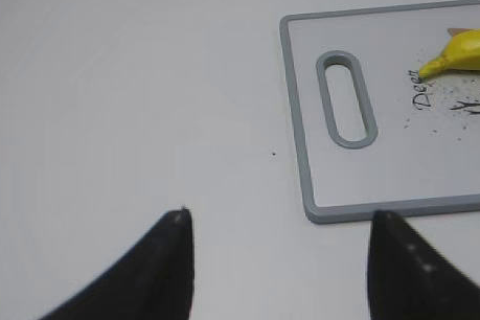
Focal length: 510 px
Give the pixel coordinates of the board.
column 295, row 130
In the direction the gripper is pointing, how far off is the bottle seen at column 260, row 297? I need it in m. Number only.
bottle not found
